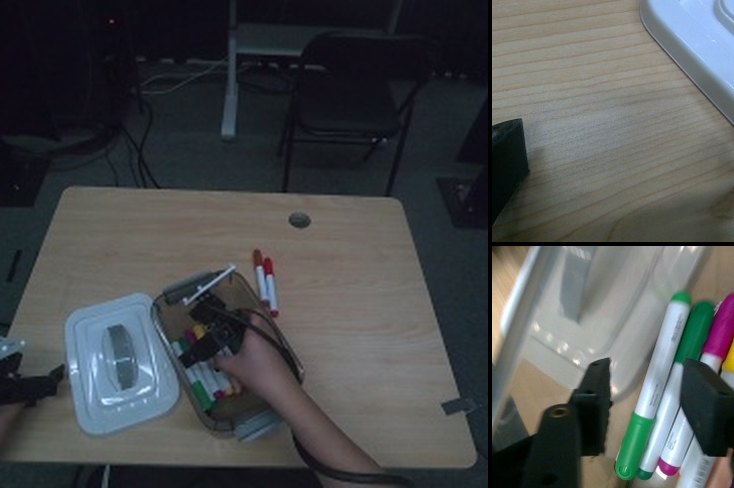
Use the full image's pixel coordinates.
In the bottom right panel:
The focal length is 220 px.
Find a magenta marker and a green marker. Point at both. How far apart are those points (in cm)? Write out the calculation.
Magenta marker: pixel (721, 332), depth ≈ 14.8 cm
Green marker: pixel (658, 382), depth ≈ 14.9 cm
Gap across the image ≈ 5.5 cm
Depth gap = 14.9 - 14.8 = 0.1 cm
Straight-line distance = √(gap across the image² + depth gap²) = √(5.5² + 0.1²) = 5.5 cm
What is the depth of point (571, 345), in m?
0.21
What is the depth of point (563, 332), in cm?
21.8
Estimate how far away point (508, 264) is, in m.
0.27
